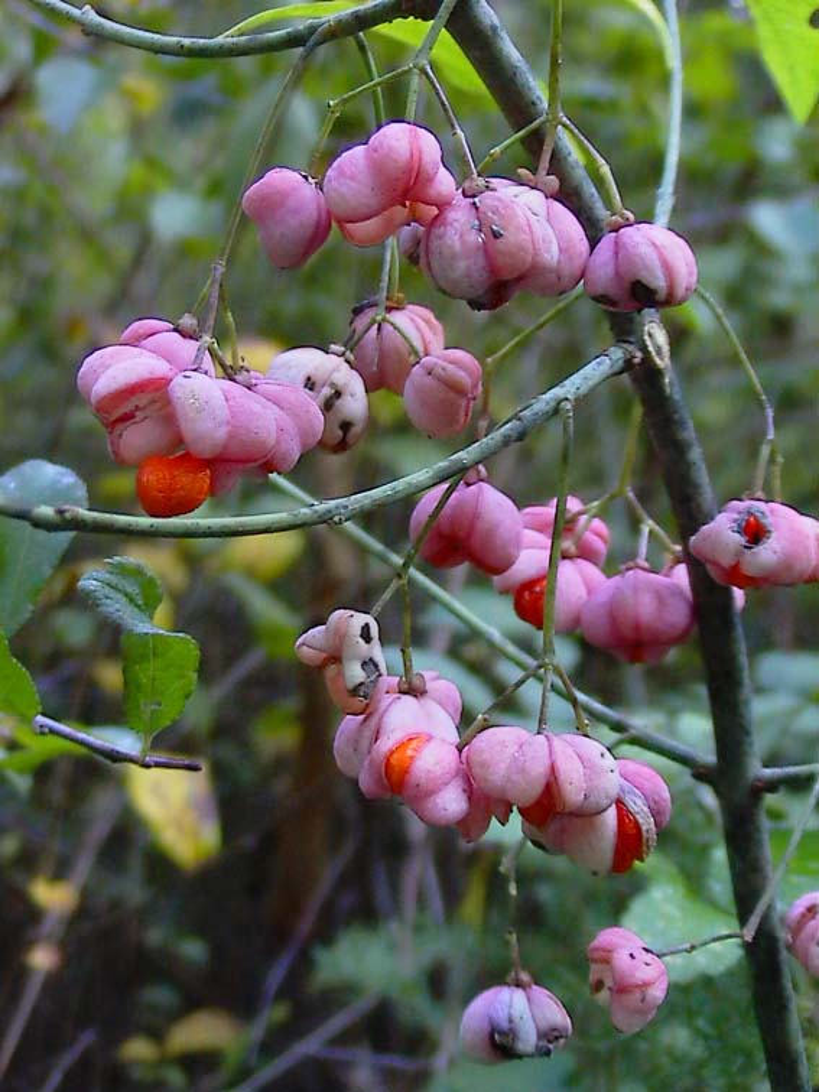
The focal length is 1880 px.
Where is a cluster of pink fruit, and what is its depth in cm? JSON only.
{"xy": [464, 226], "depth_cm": 19.1}
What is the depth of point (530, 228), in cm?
19.0
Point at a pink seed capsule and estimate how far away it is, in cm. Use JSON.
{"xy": [610, 825], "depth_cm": 19.2}
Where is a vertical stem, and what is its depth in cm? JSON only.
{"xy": [555, 561], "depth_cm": 19.6}
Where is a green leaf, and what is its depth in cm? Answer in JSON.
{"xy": [145, 644], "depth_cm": 20.7}
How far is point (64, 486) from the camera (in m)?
0.238
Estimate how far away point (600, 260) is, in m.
0.196
